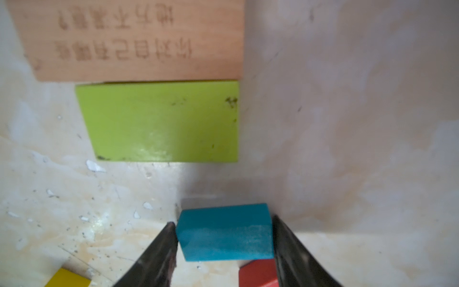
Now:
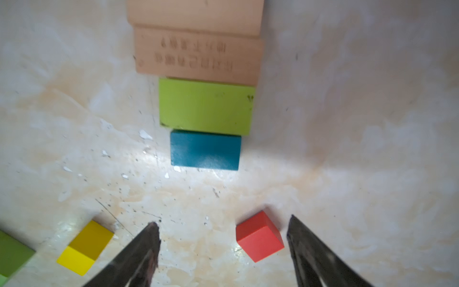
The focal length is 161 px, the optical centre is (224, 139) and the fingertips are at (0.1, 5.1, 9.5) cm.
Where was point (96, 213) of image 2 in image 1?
[64, 260]
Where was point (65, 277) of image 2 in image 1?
out of view
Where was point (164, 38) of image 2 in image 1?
[61, 12]
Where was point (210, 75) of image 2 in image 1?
[156, 69]
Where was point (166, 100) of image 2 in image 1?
[93, 122]
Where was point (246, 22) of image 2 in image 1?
out of view
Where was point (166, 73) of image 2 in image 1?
[82, 76]
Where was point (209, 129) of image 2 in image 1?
[172, 159]
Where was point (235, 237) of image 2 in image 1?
[240, 281]
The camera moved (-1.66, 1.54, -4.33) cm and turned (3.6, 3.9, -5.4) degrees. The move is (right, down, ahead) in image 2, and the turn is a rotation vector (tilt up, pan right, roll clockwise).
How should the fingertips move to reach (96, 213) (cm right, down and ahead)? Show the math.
In image 1: (64, 260)
Lens distortion: small
Without the rotation = (64, 260) rotated by (-3.6, -3.9, 5.4) degrees = (18, 269)
Parallax in x = 18 - 96 = -78 px
Pixels from centre = 18 - 224 = -206 px
Depth = (focal length * move right - pixels from centre * move ahead) / parallax = (161 * (-1.66) - (-206) * (-4.33)) / (-78) = (-267.26 - 891.98) / (-78) = -1159.24 / (-78) = 14.9 cm
Right of the camera: about -11.9 cm
Down from the camera: about 6.5 cm
From the fingertips = (right, down, depth) - fingertips = (-11.9, 6.5, 14.9) - (0.1, 5.1, 9.5) = (-12.0, 1.4, 5.4) cm
Between the fingers? no
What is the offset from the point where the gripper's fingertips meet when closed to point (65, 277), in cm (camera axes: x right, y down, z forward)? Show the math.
In image 1: out of view, so can't triangulate
Depth: about 17.9 cm
Right of the camera: about -17.7 cm
Down from the camera: about 14.5 cm
From the fingertips = (right, down, depth) - fingertips = (-17.7, 14.5, 17.9) - (0.1, 5.1, 9.5) = (-17.8, 9.4, 8.4) cm
Between the fingers? no
